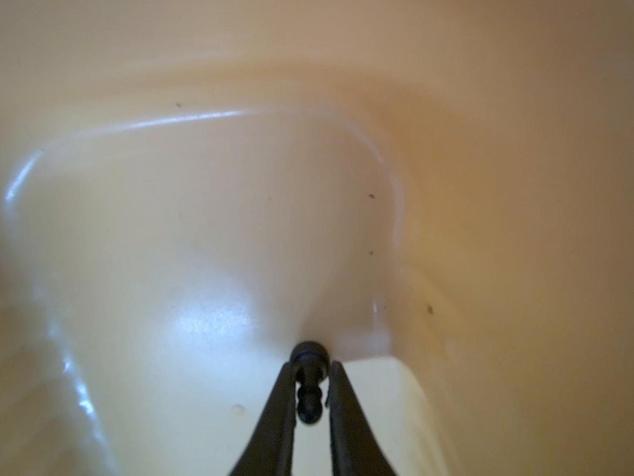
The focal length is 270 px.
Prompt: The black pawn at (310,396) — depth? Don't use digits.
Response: Eighty-eight millimetres

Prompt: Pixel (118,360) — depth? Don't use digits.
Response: One hundred five millimetres

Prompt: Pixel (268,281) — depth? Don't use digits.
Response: Ninety-five millimetres

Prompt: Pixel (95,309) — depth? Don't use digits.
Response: Ninety-eight millimetres

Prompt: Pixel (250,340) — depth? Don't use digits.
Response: One hundred two millimetres

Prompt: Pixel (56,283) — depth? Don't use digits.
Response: Ninety-five millimetres

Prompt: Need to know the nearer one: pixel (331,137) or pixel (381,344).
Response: Pixel (331,137)

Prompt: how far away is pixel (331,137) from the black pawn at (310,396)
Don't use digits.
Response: Seventy-seven millimetres

